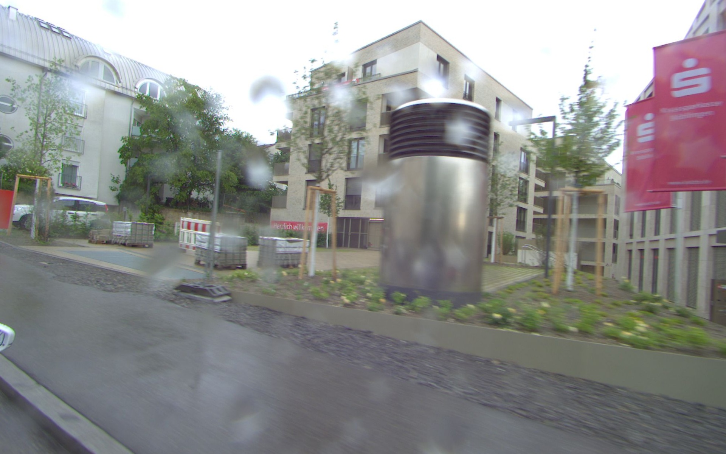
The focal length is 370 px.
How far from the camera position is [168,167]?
30.7 m

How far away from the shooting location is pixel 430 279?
5624 mm

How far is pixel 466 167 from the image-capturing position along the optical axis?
567 centimetres

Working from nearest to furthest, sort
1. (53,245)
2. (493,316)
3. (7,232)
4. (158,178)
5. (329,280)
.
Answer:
1. (493,316)
2. (329,280)
3. (53,245)
4. (7,232)
5. (158,178)

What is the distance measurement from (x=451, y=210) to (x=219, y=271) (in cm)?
611

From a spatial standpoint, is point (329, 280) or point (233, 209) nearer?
point (329, 280)

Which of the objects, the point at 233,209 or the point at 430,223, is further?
the point at 233,209

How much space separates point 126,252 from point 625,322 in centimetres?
1215

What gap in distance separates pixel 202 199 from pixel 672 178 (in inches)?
1617

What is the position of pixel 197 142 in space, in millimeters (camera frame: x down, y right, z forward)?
(-7726, -14154, 31630)

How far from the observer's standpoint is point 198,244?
980 cm

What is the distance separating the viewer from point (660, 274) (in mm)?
23973

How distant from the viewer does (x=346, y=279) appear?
8.40m

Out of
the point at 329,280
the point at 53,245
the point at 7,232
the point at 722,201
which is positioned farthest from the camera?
the point at 722,201

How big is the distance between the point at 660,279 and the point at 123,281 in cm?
2907

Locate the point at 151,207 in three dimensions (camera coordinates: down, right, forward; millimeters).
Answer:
(-2283, -17151, 29959)

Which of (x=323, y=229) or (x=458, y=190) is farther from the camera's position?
(x=323, y=229)

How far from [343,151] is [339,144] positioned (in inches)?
27.3

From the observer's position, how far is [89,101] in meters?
30.0

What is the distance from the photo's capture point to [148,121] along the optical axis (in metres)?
29.9

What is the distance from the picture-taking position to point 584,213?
50148 millimetres

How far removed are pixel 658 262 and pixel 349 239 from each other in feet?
70.2

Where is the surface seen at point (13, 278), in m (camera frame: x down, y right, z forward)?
(0.66, -5.79, 6.14)
